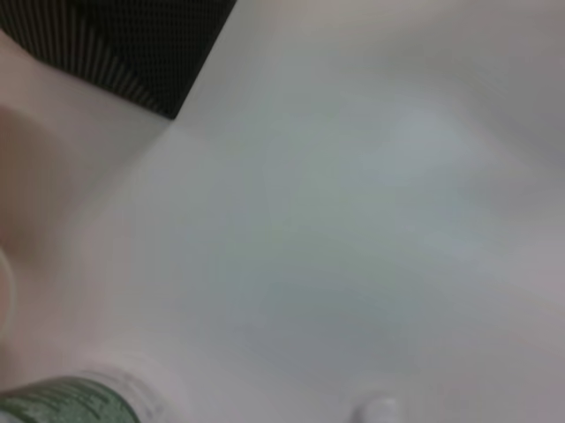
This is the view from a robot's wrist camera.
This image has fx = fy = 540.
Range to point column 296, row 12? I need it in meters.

0.227 m

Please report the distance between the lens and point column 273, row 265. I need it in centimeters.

20.9 cm

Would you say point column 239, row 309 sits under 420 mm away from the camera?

yes

